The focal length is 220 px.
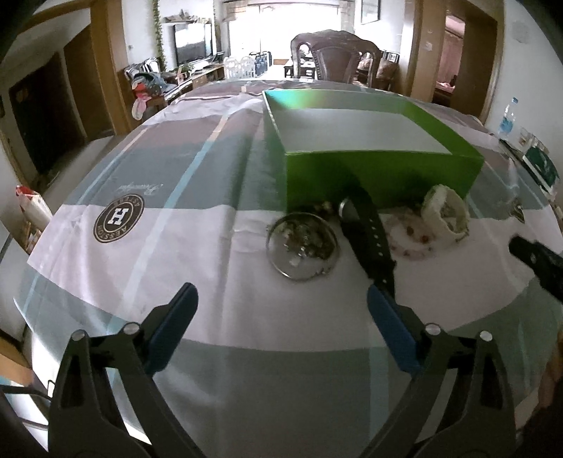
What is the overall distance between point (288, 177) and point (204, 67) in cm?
498.3

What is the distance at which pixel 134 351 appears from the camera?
0.165ft

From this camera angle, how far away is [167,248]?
0.188m

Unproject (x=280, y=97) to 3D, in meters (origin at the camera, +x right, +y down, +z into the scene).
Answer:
(-0.002, -0.198, 0.301)

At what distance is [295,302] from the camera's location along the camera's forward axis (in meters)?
0.157

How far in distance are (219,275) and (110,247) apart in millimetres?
142

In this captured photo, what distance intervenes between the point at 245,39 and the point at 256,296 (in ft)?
20.280

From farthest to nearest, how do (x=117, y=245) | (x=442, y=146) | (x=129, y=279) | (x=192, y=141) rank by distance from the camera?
1. (x=192, y=141)
2. (x=442, y=146)
3. (x=117, y=245)
4. (x=129, y=279)

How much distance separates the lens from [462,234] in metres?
0.175

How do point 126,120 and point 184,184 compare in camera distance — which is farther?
point 126,120

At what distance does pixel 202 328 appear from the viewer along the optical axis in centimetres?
14.0

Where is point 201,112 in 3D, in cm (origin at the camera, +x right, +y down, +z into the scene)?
(-19.0, -26.0, 43.5)

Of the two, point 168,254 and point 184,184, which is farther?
point 184,184

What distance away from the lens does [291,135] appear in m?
0.303

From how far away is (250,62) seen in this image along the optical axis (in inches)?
142.97

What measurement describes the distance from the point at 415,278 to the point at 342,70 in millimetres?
1076

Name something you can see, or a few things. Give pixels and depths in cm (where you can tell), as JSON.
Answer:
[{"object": "silver-rimmed bangle", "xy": [303, 247]}, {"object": "cloth", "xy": [197, 226], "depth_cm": 20.6}, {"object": "black watch strap", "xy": [369, 233], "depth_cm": 15.6}, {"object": "round dark-brown emblem", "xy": [118, 218], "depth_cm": 21.4}, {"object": "bright green box", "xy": [384, 173], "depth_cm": 18.2}]

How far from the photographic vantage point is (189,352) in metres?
0.126
